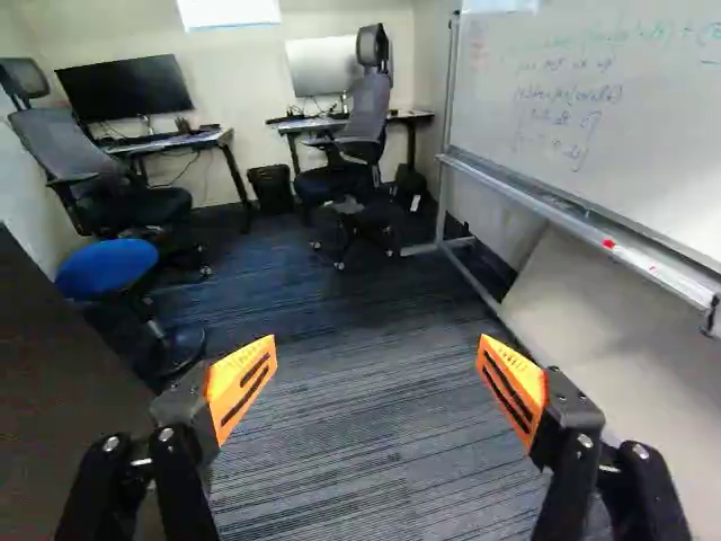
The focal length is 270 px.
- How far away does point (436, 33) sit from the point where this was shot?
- 1.90 m.
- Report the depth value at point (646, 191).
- 0.59 m.
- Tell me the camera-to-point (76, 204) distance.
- 1.34 m.
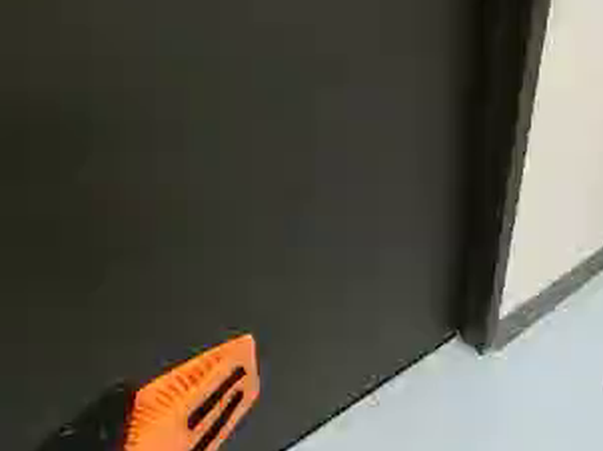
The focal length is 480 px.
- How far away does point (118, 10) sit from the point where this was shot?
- 0.51 m.
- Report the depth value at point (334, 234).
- 0.76 m.
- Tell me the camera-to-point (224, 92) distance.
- 0.58 m.
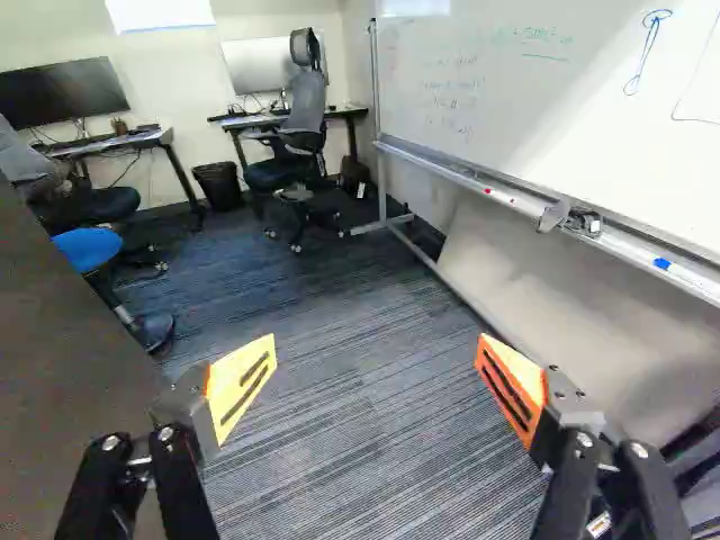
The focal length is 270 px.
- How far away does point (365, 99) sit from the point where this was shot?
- 2.42 m.
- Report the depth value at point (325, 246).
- 2.03 m.
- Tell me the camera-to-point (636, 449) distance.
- 0.10 m.
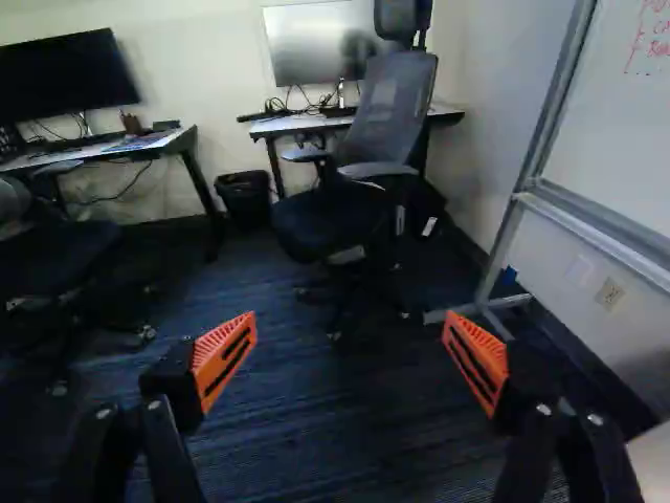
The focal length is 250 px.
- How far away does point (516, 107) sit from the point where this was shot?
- 1.13 m.
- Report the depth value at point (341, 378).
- 1.04 m.
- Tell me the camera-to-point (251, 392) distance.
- 1.01 m.
